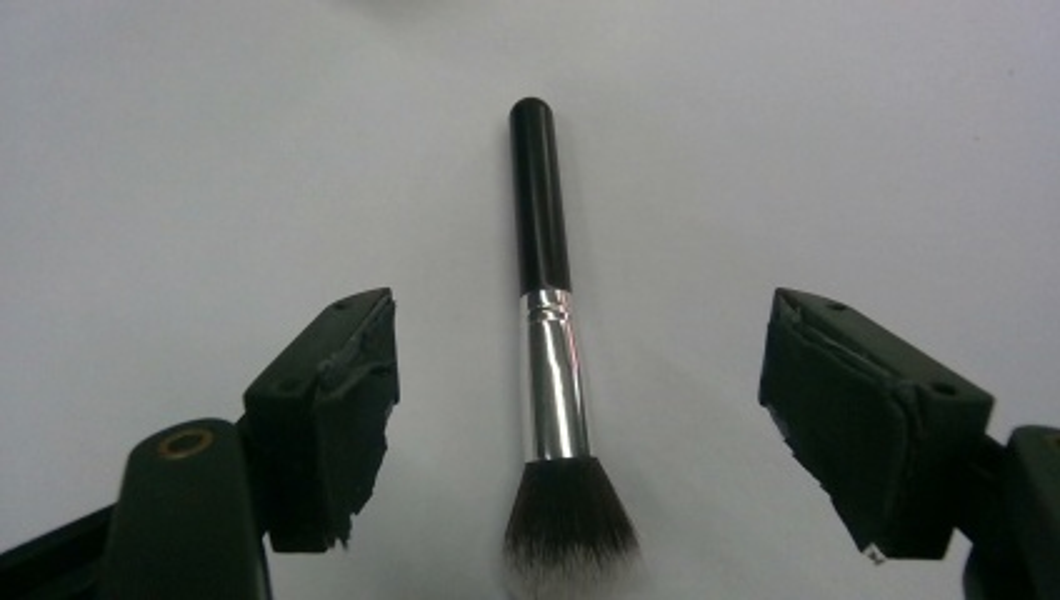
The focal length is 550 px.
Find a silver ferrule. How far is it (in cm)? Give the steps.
Location: (553, 401)
Edges: (543, 290), (558, 457)
Apparent span = sqrt((558 - 543)^2 + (457 - 290)^2) = 168 px
True span ≈ 5.0 cm
Depth = focal length * true span / apparent span = 550 * 5.0 / 168 = 16.4 cm
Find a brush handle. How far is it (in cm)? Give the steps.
Location: (538, 196)
Edges: (515, 196), (560, 194)
Apparent span = sqrt((560 - 515)^2 + (196 - 194)^2) = 45 px
True span ≈ 1.5 cm
Depth = focal length * true span / apparent span = 550 * 1.5 / 45 = 18.3 cm
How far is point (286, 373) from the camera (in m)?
0.07
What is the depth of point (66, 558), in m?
0.06
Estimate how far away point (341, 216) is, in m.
0.20
